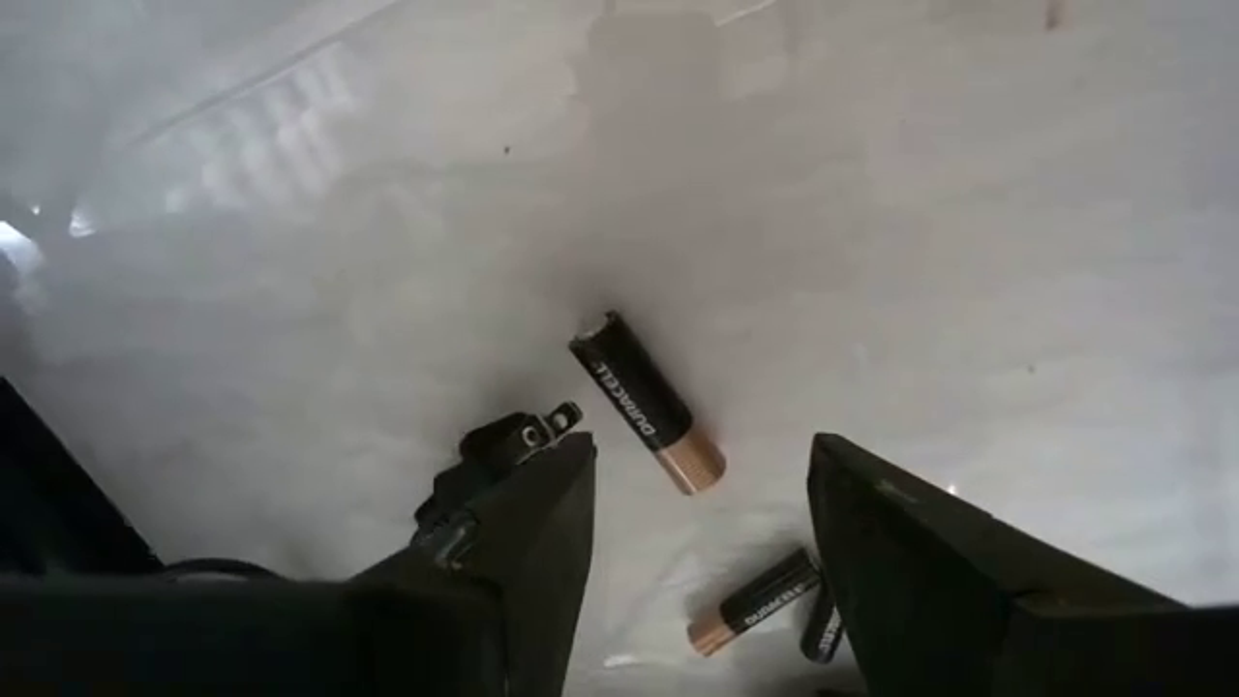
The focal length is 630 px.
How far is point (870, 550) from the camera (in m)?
0.08
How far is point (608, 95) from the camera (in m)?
0.14
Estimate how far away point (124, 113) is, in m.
0.14
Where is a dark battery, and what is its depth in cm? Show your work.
Location: (616, 361)
Endpoints: (627, 421), (673, 388)
Apparent size = sqrt((673 - 627)^2 + (421 - 388)^2) = 57 px
Actual size: about 1.4 cm
Depth = focal length * actual size / apparent size = 630 * 1.4 / 57 = 15.5 cm
